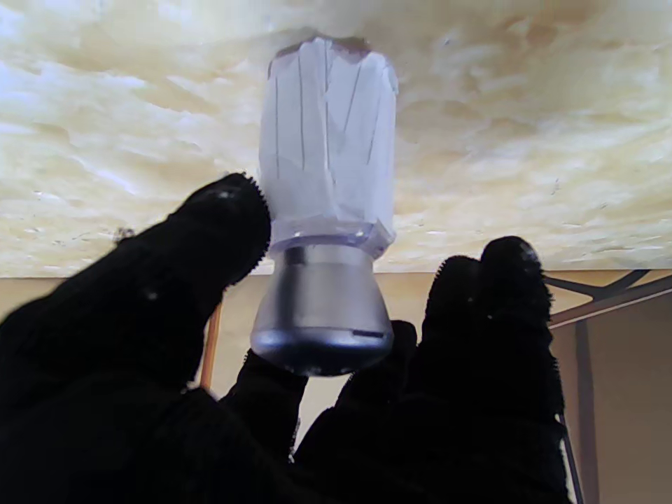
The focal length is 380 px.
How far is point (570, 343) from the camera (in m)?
0.33
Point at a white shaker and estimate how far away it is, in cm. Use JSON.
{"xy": [325, 190], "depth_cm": 9.4}
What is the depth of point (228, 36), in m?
0.11
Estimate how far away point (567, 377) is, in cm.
32.0
